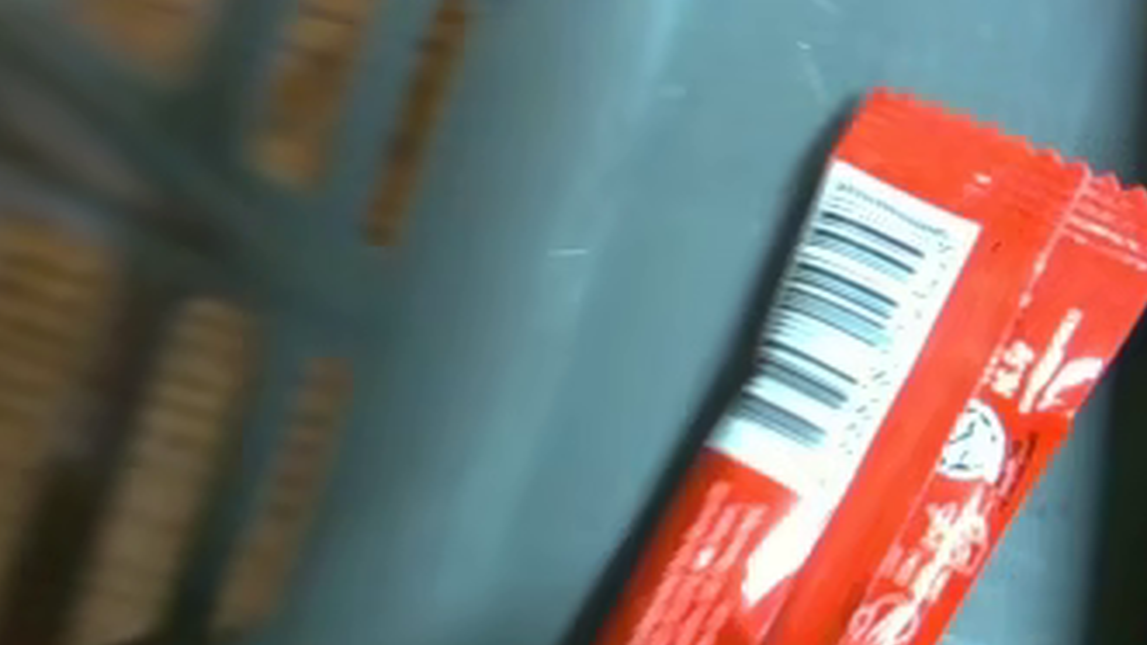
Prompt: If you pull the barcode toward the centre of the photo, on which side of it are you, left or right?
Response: left

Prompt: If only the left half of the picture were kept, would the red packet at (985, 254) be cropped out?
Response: yes

